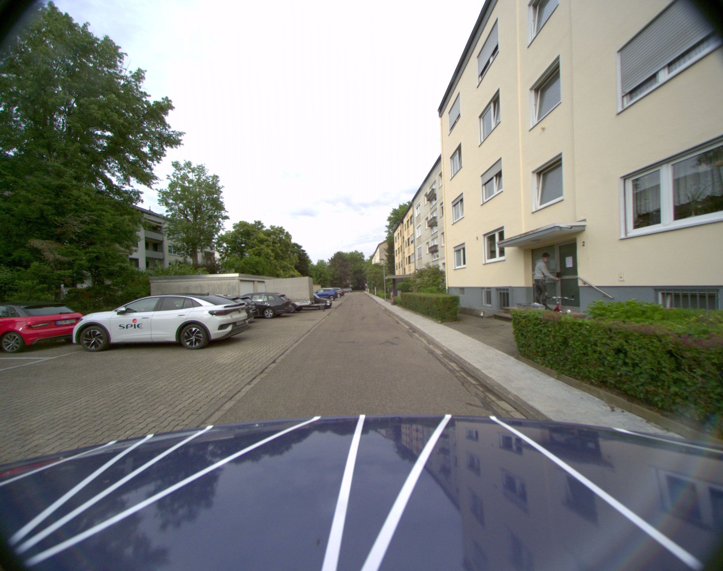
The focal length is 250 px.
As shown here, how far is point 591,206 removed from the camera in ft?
20.6

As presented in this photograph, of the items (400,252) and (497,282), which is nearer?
(497,282)

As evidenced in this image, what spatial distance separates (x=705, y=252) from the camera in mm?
4233

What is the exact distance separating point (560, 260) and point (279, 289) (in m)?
15.4

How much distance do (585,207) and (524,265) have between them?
109 inches

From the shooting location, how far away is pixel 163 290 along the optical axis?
1659 cm

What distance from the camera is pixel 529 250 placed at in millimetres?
8623

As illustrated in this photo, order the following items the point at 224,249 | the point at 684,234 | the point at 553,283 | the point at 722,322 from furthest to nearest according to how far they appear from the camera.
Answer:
the point at 224,249 → the point at 553,283 → the point at 684,234 → the point at 722,322

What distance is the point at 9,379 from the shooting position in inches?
214

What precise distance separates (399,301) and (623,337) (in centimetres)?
1553

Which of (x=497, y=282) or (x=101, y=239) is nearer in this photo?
(x=497, y=282)

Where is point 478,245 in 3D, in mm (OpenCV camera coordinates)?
(5587, -2065, 12261)

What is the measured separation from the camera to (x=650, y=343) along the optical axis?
8.85 feet

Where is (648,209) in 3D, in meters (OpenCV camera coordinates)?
(6.11, -1.69, 5.44)

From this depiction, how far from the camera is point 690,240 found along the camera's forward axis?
444 cm

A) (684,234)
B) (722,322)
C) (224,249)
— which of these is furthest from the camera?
(224,249)

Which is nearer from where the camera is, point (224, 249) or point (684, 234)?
point (684, 234)

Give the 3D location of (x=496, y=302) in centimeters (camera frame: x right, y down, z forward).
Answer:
(574, 62, 1091)

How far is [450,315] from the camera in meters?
9.36

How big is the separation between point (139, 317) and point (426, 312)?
976 cm

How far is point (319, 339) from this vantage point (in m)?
8.66

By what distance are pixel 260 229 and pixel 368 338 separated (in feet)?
138

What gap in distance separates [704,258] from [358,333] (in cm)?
792
